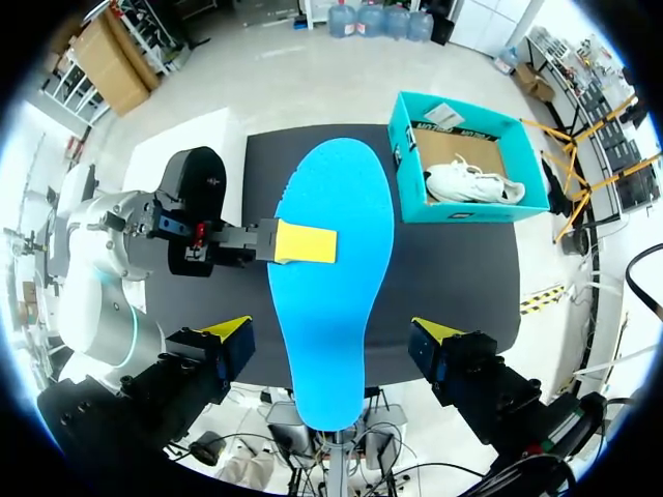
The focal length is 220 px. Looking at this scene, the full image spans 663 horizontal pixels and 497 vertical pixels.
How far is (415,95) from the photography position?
0.40 m

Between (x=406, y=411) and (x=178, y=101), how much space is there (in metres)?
3.45

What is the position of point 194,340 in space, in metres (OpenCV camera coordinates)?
(-0.056, 0.039, 0.069)

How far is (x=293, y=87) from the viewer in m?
1.48

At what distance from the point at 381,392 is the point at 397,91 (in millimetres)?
2180

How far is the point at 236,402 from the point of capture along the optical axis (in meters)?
1.17

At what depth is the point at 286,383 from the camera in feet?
1.56

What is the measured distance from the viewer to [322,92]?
146.2 centimetres

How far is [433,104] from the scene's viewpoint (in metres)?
0.42

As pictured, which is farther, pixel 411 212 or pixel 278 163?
pixel 278 163

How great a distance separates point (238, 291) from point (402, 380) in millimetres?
480

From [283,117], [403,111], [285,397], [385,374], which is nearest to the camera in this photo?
[403,111]

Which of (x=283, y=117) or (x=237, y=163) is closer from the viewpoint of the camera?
(x=237, y=163)

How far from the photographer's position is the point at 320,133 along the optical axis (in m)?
0.56

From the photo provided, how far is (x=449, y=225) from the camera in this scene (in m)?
0.51

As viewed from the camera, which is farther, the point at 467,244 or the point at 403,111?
the point at 467,244

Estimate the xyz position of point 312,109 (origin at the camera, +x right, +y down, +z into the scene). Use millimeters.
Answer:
(-160, -1029, 1441)

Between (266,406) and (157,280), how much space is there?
119.8 centimetres

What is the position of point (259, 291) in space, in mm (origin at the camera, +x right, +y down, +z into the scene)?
(-181, 115, 508)

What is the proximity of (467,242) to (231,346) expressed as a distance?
0.58 metres

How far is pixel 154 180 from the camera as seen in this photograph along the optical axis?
0.41m

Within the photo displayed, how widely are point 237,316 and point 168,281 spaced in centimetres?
26.4

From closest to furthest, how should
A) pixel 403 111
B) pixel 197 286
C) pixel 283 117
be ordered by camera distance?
pixel 403 111 < pixel 197 286 < pixel 283 117
